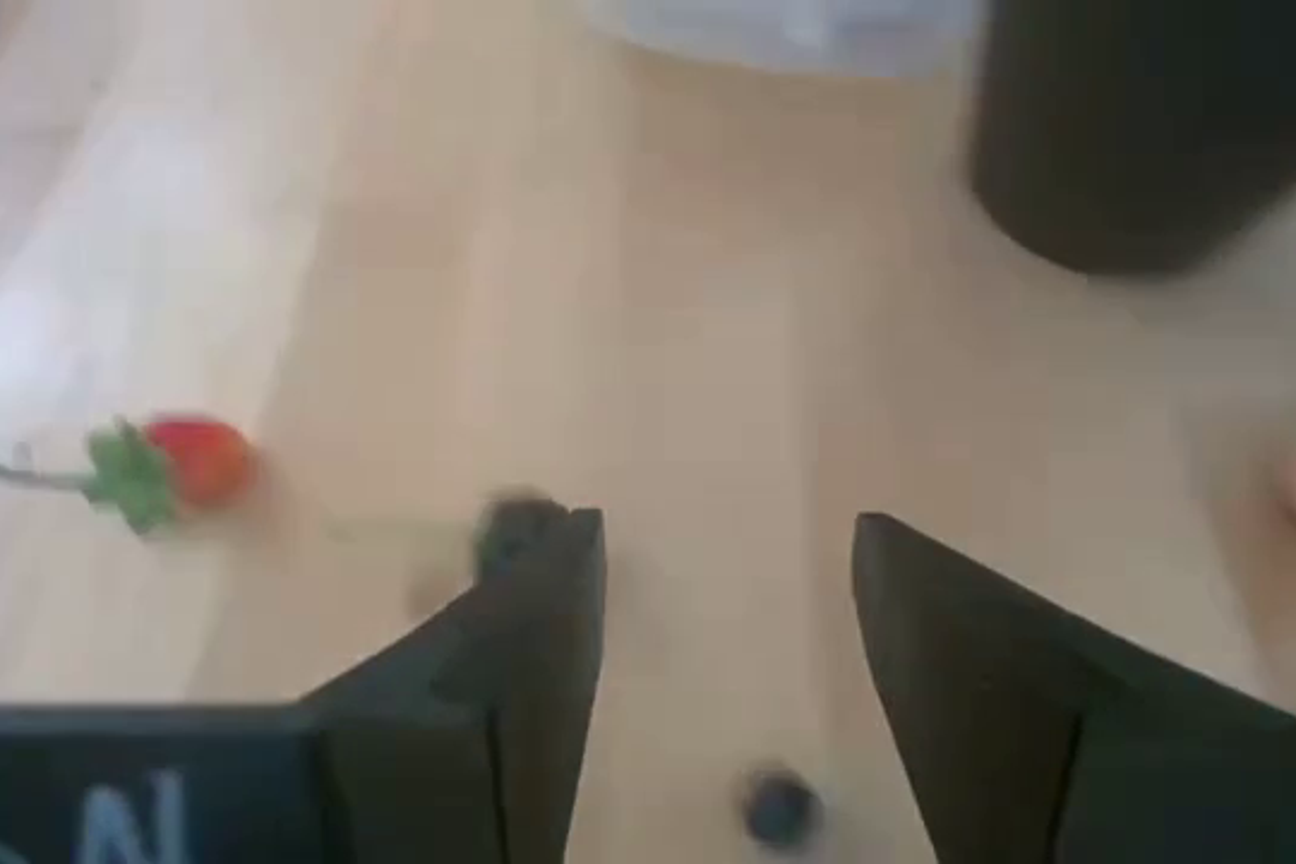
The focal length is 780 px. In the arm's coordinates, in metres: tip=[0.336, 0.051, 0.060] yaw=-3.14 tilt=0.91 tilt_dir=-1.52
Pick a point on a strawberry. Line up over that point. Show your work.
Strawberry: pixel (171, 462)
Going straight down, the gripper lands at: (738, 692)
Error right in the picture ≈ -0.142 m
Error up in the picture ≈ 0.053 m
Picture right, in the arm's axes = (cos(yaw), sin(yaw)) = (cos(-3.14), sin(-3.14)) = (-1.000, -0.002)
Picture up, in the arm's axes = (-sin(yaw), cos(yaw)) = (0.002, -1.000)
Move = error right · picture right + error up · picture up = -0.142 · (-1.000, -0.002) + 0.053 · (0.002, -1.000) = (0.142, -0.053) m
Goal = tip + move = (0.336, 0.051) + (0.142, -0.053) = (0.478, -0.002) m
Distance to move = √(0.142² + (-0.053)²) = 0.152 m
Lined up before the move (within 0.02 m)? 0.152 ≥ 0.02, so no
